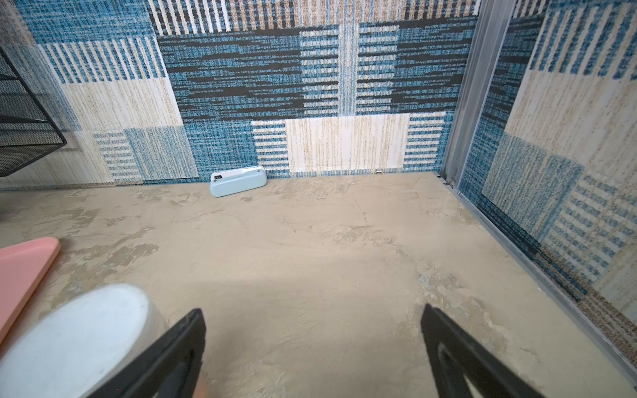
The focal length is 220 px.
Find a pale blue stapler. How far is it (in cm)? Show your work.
Pixel: (237, 181)
Edges: (209, 186), (266, 174)
Size in pixels = √((266 − 209)² + (186 − 174)²) = 58 px
Physical size ≈ 10.6 cm
Depth = focal length × physical size / size in pixels = 220 × 10.6 / 58 = 40.2 cm
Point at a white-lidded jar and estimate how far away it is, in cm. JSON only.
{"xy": [79, 341], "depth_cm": 10.2}
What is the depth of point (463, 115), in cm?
42.9
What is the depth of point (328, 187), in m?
0.441
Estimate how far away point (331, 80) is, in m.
0.427
